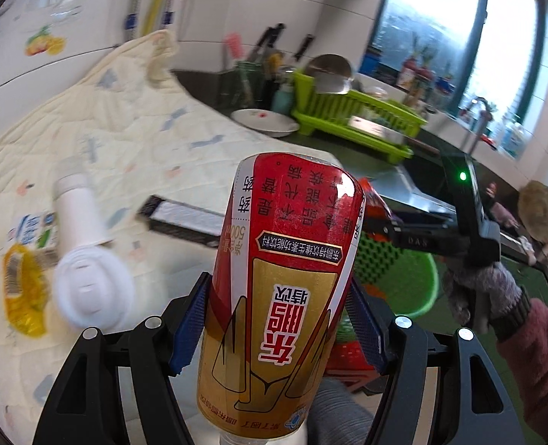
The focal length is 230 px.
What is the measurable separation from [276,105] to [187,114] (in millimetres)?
329

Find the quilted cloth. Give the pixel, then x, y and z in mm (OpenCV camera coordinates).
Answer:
(133, 138), at (-284, -167, 386)

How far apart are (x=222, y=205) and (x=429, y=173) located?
977 mm

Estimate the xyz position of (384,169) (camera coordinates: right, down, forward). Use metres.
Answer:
(0.320, -0.153, 0.613)

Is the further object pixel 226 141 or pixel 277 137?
pixel 277 137

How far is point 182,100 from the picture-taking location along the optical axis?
18.79 inches

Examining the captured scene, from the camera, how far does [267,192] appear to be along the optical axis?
0.09 meters

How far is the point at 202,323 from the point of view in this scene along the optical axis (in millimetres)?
95

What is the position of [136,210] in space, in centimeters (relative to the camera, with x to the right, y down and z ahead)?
(-19.7, -1.5, 29.3)

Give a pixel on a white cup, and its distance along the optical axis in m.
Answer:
(78, 217), 0.180 m

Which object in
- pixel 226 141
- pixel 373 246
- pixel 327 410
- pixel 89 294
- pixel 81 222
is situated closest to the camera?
pixel 89 294

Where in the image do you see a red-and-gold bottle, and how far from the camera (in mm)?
(280, 293), 85 mm

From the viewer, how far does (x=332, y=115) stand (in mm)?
597

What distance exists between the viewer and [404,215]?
297mm

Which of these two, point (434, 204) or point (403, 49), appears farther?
point (403, 49)

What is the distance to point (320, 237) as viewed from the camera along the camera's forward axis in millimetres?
90

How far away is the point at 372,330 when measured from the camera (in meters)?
0.07

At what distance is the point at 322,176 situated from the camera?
94 mm

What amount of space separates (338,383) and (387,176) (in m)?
0.52
